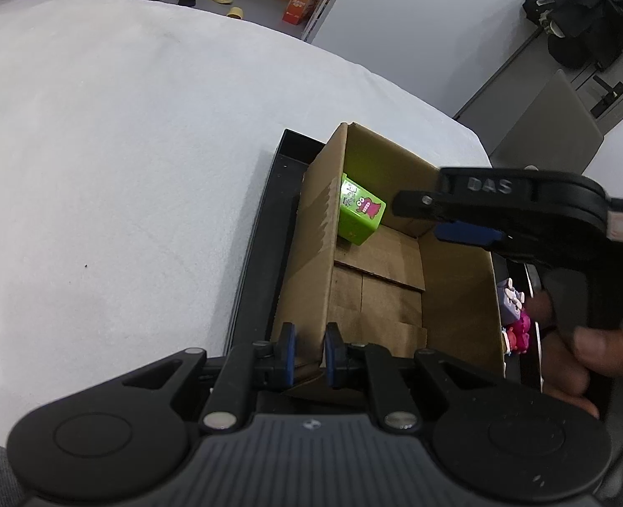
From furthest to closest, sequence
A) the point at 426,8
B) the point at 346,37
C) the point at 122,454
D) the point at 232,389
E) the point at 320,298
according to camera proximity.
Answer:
the point at 346,37
the point at 426,8
the point at 320,298
the point at 232,389
the point at 122,454

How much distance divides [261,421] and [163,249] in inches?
7.92

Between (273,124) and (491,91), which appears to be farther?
(491,91)

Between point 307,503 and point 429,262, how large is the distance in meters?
0.297

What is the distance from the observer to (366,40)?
49.46 inches

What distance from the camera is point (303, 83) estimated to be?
444 mm

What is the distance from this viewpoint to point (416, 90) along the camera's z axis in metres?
1.463

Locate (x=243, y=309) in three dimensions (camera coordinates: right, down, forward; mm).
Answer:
(-52, 42, 229)

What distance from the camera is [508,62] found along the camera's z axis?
1173 millimetres

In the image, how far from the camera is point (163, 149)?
27.0cm

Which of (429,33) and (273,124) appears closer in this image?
(273,124)

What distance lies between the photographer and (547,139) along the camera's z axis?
26.74 inches

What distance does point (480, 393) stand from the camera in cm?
6.3

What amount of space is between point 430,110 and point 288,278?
598 millimetres

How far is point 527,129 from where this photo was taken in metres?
0.666

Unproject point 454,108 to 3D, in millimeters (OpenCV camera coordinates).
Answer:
(823, -837, 1508)

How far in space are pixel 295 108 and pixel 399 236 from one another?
9.01 inches

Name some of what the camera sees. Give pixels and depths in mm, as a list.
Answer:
- tin [359, 216]: 252 mm
